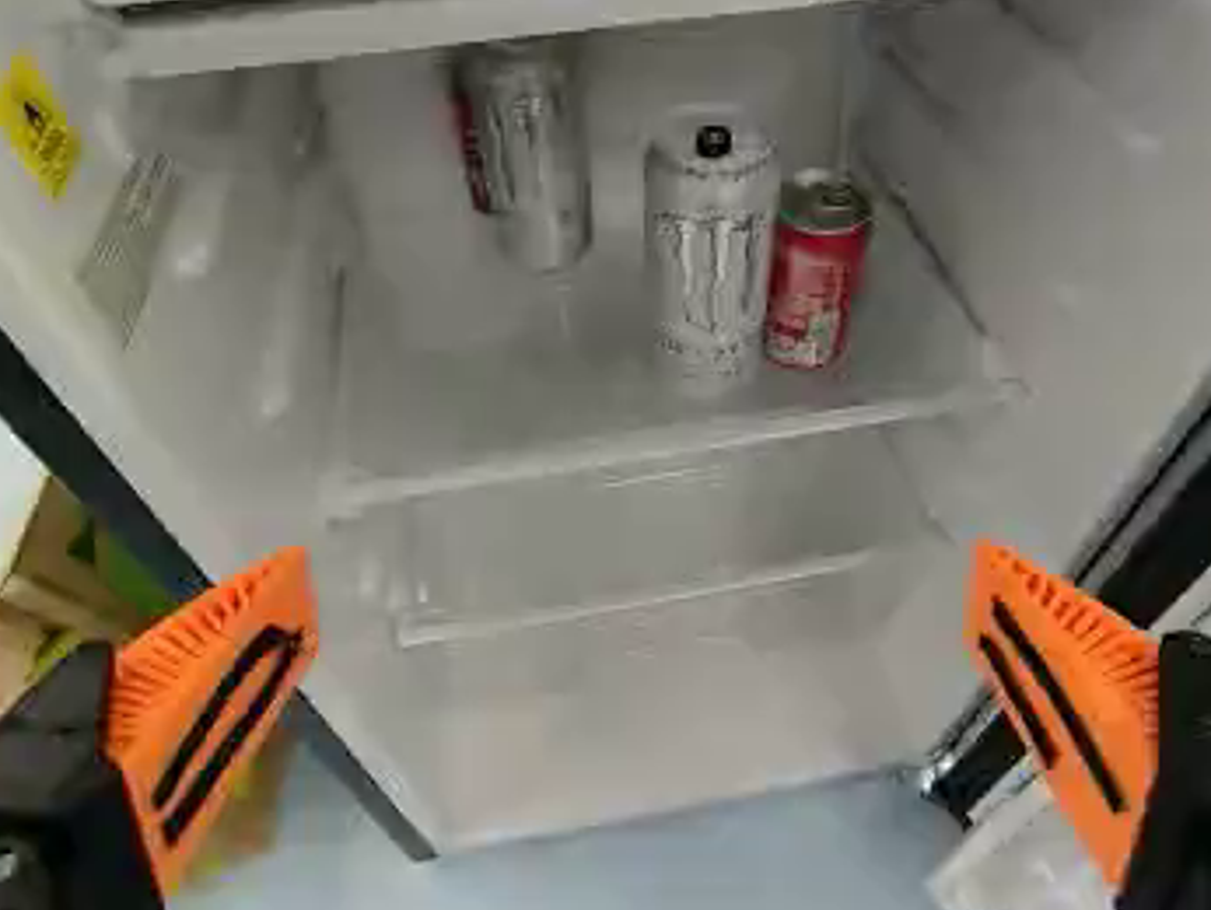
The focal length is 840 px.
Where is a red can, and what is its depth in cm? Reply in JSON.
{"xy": [820, 208], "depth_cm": 43.1}
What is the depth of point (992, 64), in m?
0.45
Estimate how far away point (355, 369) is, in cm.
53.1
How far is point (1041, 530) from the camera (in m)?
0.47
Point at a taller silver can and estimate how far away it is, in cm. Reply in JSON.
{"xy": [712, 166], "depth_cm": 37.0}
